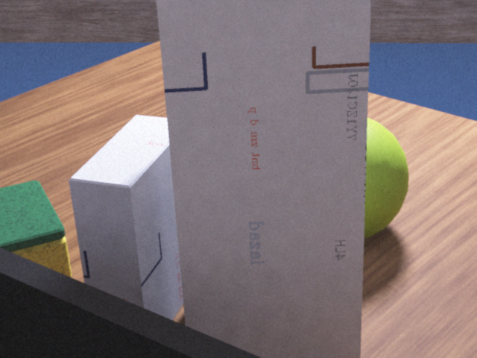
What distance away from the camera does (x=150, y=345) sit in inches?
11.10

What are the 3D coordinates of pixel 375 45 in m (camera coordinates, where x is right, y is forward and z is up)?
(0.428, 2.711, 0.416)

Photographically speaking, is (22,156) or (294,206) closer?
(294,206)

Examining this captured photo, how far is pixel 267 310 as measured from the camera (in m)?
0.346

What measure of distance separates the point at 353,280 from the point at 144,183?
0.310ft

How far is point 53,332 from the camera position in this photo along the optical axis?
0.314 m

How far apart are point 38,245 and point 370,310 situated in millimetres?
165

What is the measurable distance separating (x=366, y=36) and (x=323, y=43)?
15 millimetres

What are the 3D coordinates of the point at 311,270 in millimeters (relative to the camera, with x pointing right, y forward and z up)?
(29, 338, -36)

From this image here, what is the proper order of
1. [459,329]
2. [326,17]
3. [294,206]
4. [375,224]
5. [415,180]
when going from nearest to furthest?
[326,17] < [294,206] < [459,329] < [375,224] < [415,180]

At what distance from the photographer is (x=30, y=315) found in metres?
0.319

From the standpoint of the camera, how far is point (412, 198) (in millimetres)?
503

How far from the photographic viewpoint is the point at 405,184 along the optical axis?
44.4 centimetres

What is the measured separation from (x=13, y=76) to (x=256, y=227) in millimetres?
2406

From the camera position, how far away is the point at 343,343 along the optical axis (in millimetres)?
355

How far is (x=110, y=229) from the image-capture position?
36.1 cm

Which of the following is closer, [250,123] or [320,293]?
[250,123]
